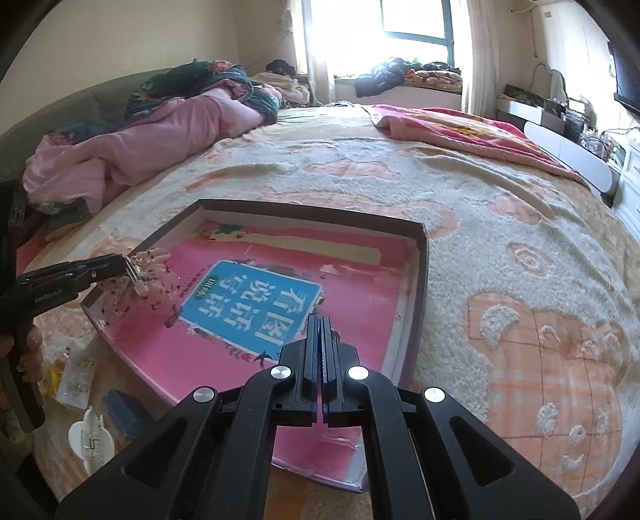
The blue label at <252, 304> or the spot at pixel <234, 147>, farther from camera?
The spot at pixel <234, 147>.

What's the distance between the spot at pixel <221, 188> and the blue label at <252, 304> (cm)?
32.7 cm.

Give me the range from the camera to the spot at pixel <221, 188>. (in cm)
44.3 cm.

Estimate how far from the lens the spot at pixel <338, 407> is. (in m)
0.066 m.

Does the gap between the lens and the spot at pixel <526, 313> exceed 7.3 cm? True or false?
True.

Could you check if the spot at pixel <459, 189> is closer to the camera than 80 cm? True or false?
True.

